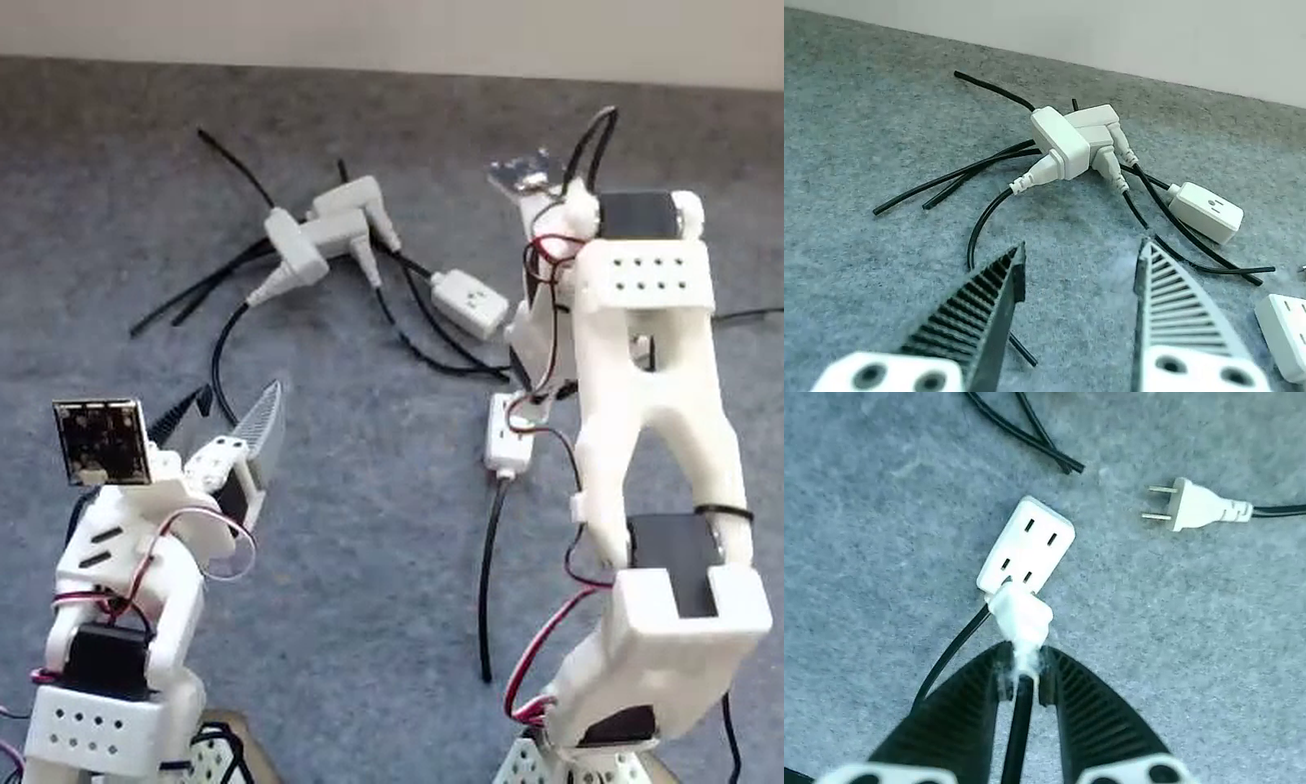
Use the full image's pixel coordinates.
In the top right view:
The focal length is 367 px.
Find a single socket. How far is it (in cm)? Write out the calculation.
Pixel: (1205, 210)
Endpoints: (1192, 228), (1211, 192)
Span in the image = sqrt((1211 - 1192)**2 + (228 - 192)**2) = 41 px
True span ~ 3.1 cm
Distance from the camera = focal length * true span / span in the image = 367 * 3.1 / 41 = 27.7 cm
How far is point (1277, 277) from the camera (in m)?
0.261
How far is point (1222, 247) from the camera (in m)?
0.270
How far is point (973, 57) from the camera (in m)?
0.385
